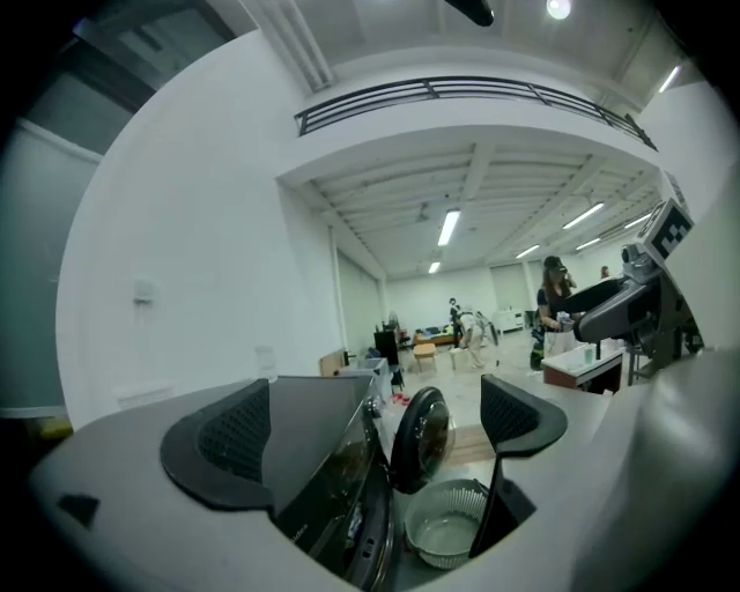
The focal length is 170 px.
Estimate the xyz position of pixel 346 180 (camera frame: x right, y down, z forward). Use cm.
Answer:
(-31.0, -134.8, 183.0)

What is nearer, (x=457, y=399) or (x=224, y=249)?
(x=224, y=249)

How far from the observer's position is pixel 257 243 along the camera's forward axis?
108.5 centimetres

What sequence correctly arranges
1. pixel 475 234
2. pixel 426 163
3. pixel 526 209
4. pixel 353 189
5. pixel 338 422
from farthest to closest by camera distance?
1. pixel 475 234
2. pixel 526 209
3. pixel 353 189
4. pixel 426 163
5. pixel 338 422

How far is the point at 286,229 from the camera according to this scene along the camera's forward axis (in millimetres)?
1429

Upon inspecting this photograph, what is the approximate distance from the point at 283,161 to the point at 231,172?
0.642 metres

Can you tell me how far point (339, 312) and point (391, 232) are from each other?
75.23 inches

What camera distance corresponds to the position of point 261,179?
1.131 meters

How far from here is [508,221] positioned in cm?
289.1

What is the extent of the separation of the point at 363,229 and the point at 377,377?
242.8 centimetres

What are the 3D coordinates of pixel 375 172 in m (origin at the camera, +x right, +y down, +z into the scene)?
(0.028, -1.399, 1.754)

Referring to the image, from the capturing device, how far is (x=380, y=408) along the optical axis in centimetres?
44.9

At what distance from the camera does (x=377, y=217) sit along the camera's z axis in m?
2.698

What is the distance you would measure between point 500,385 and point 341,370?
1976mm

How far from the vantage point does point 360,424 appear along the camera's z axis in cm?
32.5

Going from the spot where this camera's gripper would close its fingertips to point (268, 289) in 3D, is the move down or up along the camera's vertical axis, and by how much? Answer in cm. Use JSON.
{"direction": "up", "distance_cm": 9.5}

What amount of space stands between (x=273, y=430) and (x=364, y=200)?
2.527 meters

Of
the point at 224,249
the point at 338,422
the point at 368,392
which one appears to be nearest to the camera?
the point at 338,422

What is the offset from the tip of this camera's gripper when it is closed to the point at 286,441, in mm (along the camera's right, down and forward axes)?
(-159, 201, 124)

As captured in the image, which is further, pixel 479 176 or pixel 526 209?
pixel 526 209

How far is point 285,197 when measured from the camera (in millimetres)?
1442

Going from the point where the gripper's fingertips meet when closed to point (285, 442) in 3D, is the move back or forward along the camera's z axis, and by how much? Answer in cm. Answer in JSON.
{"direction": "forward", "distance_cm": 12.0}

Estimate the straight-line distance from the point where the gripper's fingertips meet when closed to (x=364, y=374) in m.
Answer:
1.774

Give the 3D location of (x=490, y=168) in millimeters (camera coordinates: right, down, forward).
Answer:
(1465, -1583, 1641)

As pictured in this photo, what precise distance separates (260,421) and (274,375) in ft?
2.161

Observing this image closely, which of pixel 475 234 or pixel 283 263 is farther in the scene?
pixel 475 234

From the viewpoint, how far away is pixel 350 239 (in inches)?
119.02
